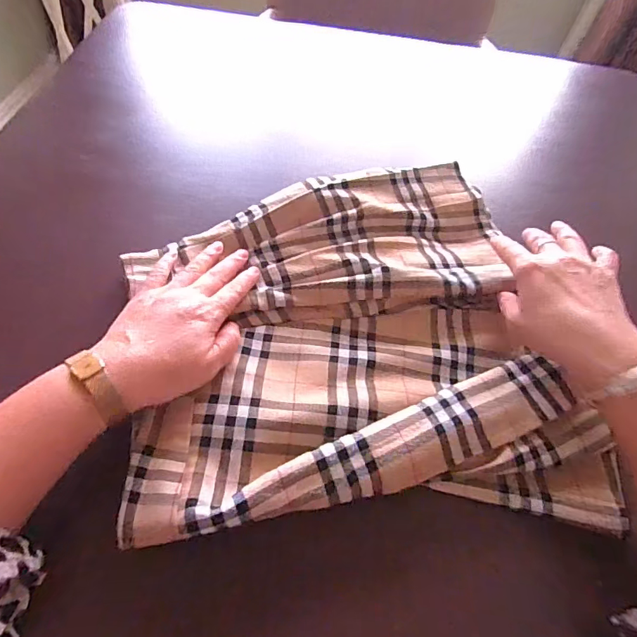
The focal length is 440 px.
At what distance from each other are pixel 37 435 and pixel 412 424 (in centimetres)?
24.4

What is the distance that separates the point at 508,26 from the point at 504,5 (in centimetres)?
9.9

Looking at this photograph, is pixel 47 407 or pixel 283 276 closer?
pixel 47 407

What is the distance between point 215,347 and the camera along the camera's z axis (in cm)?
33.8

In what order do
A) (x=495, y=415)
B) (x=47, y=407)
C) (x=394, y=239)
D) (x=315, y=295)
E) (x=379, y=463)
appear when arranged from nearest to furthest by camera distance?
(x=47, y=407), (x=379, y=463), (x=495, y=415), (x=315, y=295), (x=394, y=239)

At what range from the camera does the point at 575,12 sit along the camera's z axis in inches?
75.37

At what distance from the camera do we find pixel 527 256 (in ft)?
1.199

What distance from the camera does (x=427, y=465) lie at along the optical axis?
1.061 ft

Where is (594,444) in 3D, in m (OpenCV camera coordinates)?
(0.215, 0.097, 0.354)

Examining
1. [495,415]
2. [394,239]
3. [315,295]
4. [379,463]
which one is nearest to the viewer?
[379,463]

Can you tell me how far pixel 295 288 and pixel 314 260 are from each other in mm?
35

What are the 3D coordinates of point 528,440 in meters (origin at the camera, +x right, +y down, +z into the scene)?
(0.162, 0.093, 0.349)

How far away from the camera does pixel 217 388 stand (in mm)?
348

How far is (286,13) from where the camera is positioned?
1.173 meters

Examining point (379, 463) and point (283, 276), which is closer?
point (379, 463)

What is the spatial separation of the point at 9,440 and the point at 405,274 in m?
0.314

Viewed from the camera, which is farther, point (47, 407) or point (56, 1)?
point (56, 1)

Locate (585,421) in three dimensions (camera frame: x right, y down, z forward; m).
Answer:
(0.209, 0.079, 0.354)

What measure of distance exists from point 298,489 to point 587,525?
0.689 ft

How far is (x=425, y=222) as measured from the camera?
0.466 metres

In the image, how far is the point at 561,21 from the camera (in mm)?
1978

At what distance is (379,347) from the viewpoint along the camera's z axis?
15.35 inches
